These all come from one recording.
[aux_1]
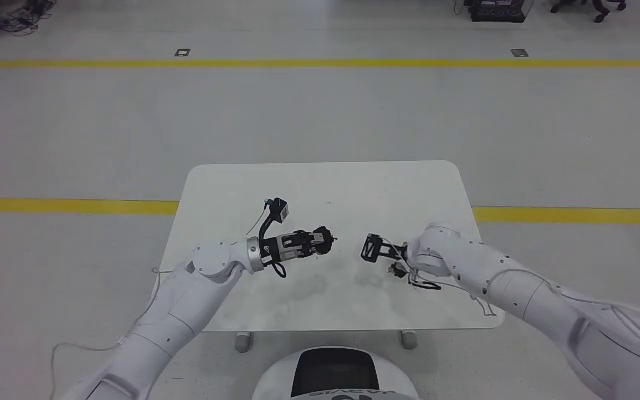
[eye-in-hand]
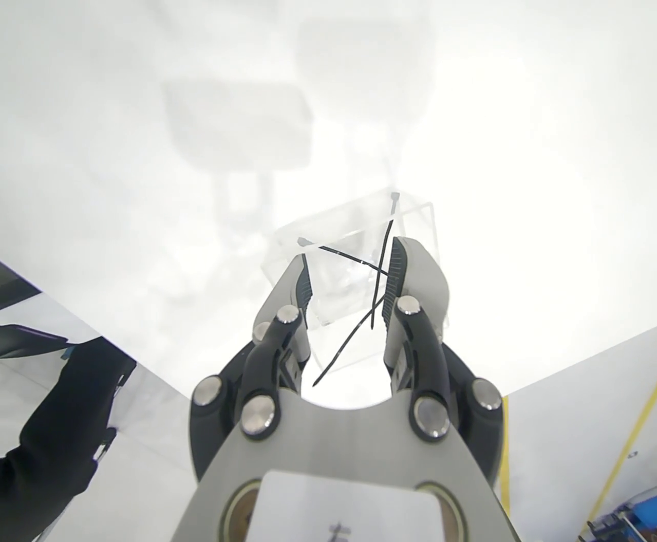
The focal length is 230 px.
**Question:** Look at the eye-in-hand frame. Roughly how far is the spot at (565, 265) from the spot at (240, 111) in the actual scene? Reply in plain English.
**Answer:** About 28.5 cm.

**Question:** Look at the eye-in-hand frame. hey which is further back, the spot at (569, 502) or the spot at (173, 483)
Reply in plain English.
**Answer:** The spot at (569, 502), I'd say.

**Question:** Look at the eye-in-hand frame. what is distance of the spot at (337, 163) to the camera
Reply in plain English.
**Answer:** It's about 13.4 cm away.

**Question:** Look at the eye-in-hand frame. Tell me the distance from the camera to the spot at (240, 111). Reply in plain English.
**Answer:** 11.8 cm or so.

